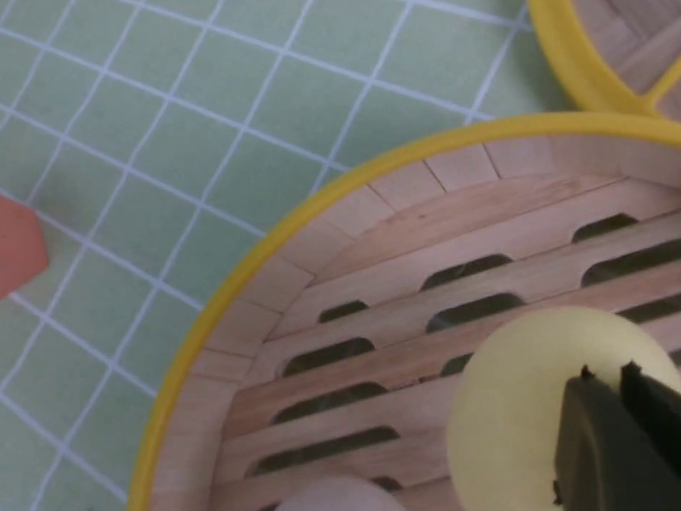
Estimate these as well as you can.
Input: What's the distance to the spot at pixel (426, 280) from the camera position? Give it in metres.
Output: 0.227 m
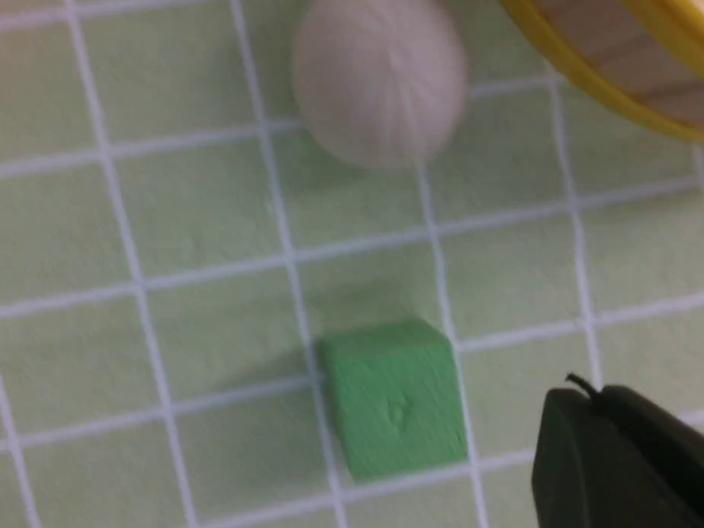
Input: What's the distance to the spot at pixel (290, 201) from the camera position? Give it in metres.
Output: 0.217 m
